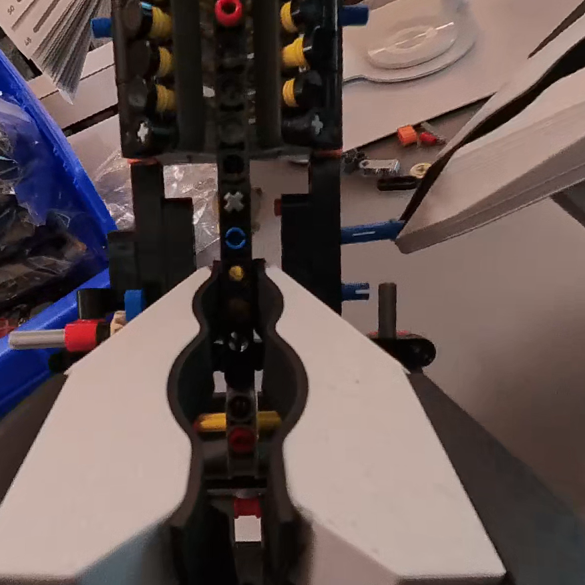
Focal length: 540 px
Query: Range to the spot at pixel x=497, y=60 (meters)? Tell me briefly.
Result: Roughly 0.378m from the viewpoint.
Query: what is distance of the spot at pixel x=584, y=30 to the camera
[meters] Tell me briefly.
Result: 0.155m from the camera.
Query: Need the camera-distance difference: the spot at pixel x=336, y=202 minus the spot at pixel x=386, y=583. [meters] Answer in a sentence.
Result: The gap is 0.083m.
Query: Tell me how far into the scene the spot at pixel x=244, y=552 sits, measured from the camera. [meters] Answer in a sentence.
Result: It's roughly 0.128m from the lens.
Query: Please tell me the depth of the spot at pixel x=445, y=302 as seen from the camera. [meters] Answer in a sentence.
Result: The depth is 0.268m.
